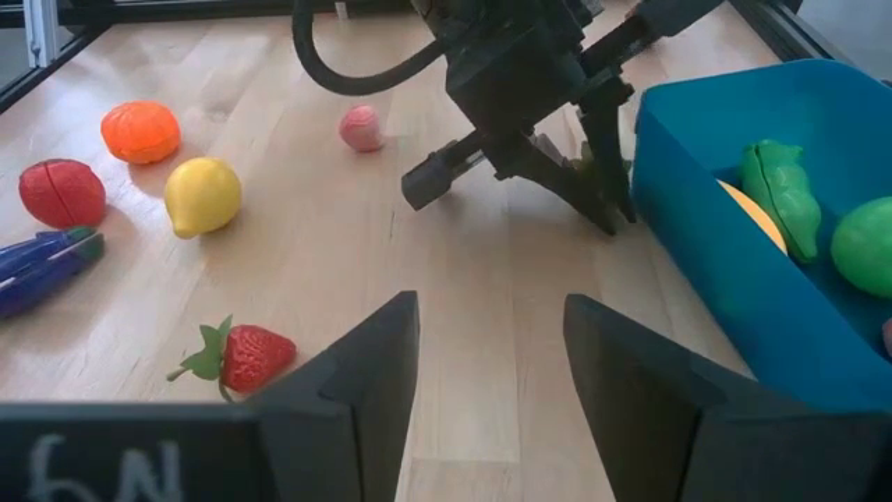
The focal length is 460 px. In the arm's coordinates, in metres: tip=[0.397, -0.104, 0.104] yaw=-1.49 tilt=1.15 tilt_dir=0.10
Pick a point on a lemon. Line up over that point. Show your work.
Lemon: pixel (202, 188)
Spot straight below the gripper: (482, 484)
Error right in the picture: about -0.163 m
Error up in the picture: about 0.156 m
Picture right, in the arm's axes = (cos(yaw), sin(yaw)) = (cos(-1.49), sin(-1.49)) = (0.081, -0.997)
Picture up, in the arm's axes = (-sin(yaw), cos(yaw)) = (0.997, 0.081)
Move = error right * picture right + error up * picture up = -0.163 * (0.081, -0.997) + 0.156 * (0.997, 0.081) = (0.142, 0.175) m
Goal = tip + move = (0.397, -0.104) + (0.142, 0.175) = (0.539, 0.071) m
Distance to move = sqrt(0.142^2 + 0.175^2) = 0.225 m
Already lined up (within 0.02 m)? 0.225 >= 0.02, so no
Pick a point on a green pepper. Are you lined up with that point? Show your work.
Green pepper: pixel (772, 173)
Spot straight below the gripper: (482, 484)
Error right in the picture: about 0.170 m
Error up in the picture: about 0.146 m
Picture right, in the arm's axes = (cos(yaw), sin(yaw)) = (cos(-1.49), sin(-1.49)) = (0.081, -0.997)
Picture up, in the arm's axes = (-sin(yaw), cos(yaw)) = (0.997, 0.081)
Move = error right * picture right + error up * picture up = 0.170 * (0.081, -0.997) + 0.146 * (0.997, 0.081) = (0.159, -0.158) m
Goal = tip + move = (0.397, -0.104) + (0.159, -0.158) = (0.556, -0.262) m
Distance to move = sqrt(0.159^2 + (-0.158)^2) = 0.224 m
Lined up (within 0.02 m)? 0.224 >= 0.02, so no
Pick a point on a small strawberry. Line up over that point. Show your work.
Small strawberry: pixel (245, 354)
Spot straight below the gripper: (482, 484)
Error right in the picture: about -0.108 m
Error up in the picture: about 0.050 m
Picture right, in the arm's axes = (cos(yaw), sin(yaw)) = (cos(-1.49), sin(-1.49)) = (0.081, -0.997)
Picture up, in the arm's axes = (-sin(yaw), cos(yaw)) = (0.997, 0.081)
Move = error right * picture right + error up * picture up = -0.108 * (0.081, -0.997) + 0.050 * (0.997, 0.081) = (0.041, 0.112) m
Goal = tip + move = (0.397, -0.104) + (0.041, 0.112) = (0.438, 0.008) m
Distance to move = sqrt(0.041^2 + 0.112^2) = 0.119 m
Already lined up (within 0.02 m)? 0.119 >= 0.02, so no
